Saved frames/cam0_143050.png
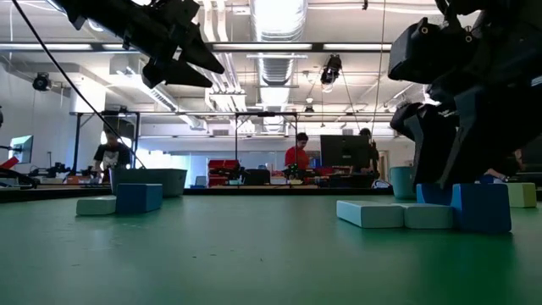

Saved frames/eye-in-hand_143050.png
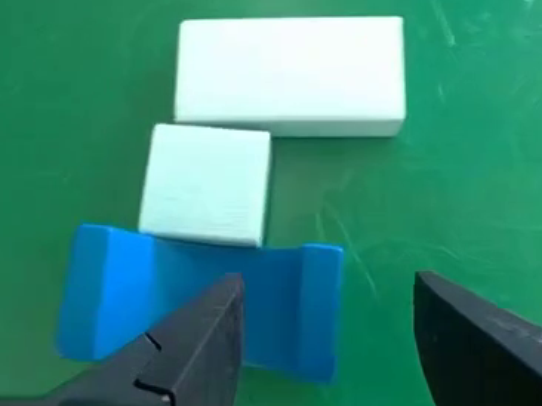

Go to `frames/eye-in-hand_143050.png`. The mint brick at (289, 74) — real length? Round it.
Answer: 6cm
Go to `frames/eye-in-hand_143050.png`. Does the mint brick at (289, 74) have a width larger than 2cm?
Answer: yes
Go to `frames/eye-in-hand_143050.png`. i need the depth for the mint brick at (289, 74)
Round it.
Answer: 13cm
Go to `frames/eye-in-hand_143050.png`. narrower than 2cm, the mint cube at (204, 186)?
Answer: no
